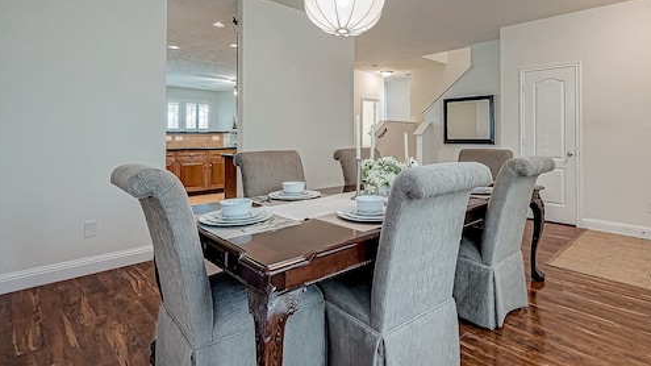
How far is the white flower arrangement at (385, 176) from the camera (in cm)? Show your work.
Opposite edges: (361, 165), (418, 165)
Physical size ≈ 30.7 cm
Apparent size = 418 − 361 = 57 px
Focal length ≈ 370 px
Depth = focal length × physical size ÷ apparent size = 370 × 30.7 ÷ 57 = 199.3 cm
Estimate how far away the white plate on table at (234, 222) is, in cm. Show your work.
Opposite edges: (198, 220), (273, 215)
Physical size ≈ 33.1 cm
Apparent size = √((273 − 198)² + (220 − 215)²) = 75 px
Depth = focal length × physical size ÷ apparent size = 370 × 33.1 ÷ 75 = 163.3 cm
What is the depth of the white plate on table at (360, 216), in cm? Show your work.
Opposite edges: (336, 214), (384, 218)
Physical size ≈ 21.3 cm
Apparent size = √((384 − 336)² + (218 − 214)²) = 48 px
Depth = focal length × physical size ÷ apparent size = 370 × 21.3 ÷ 48 = 164.2 cm
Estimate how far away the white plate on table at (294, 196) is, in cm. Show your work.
Opposite edges: (267, 196), (321, 195)
Physical size ≈ 32.7 cm
Apparent size = √((321 − 267)² + (196 − 195)²) = 54 px
Depth = focal length × physical size ÷ apparent size = 370 × 32.7 ÷ 54 = 224.1 cm
